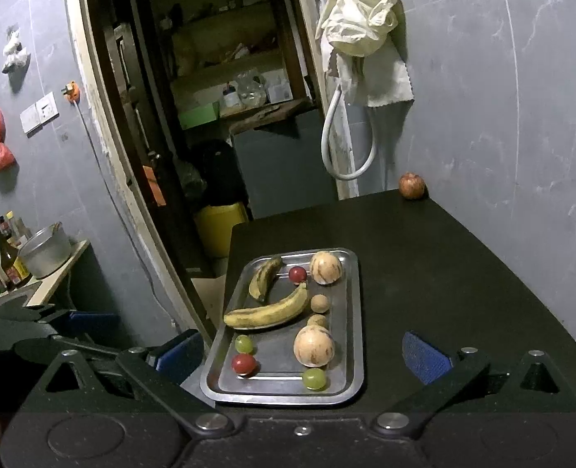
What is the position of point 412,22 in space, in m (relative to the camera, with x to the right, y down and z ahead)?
(0.246, -0.444, 0.491)

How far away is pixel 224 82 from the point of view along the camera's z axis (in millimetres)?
1991

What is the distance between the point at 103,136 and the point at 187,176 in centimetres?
93.0

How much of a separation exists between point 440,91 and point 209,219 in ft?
5.32

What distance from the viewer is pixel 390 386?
1.012 feet

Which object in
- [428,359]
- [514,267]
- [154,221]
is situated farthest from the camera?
[154,221]

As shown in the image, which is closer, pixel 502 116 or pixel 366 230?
pixel 502 116

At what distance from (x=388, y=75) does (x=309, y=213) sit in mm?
386

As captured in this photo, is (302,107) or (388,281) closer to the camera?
(388,281)

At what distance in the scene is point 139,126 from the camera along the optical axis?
150.1cm

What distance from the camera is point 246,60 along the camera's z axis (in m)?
1.93

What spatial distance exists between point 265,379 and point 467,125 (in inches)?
20.23

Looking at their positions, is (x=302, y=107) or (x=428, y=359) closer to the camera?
(x=428, y=359)

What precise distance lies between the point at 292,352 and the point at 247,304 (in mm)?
134

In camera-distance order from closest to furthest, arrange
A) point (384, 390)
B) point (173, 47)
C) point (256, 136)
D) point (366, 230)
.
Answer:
point (384, 390) → point (366, 230) → point (256, 136) → point (173, 47)

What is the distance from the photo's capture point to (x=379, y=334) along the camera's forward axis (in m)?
0.38

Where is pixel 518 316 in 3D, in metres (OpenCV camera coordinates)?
(0.318, 0.107, 0.330)

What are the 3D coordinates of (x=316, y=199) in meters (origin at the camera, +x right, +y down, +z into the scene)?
(0.134, -0.164, 1.445)

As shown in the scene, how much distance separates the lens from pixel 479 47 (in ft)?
1.12

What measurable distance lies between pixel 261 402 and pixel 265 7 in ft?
7.43

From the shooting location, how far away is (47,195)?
0.88 meters

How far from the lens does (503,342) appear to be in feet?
1.00

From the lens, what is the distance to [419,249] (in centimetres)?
51.7
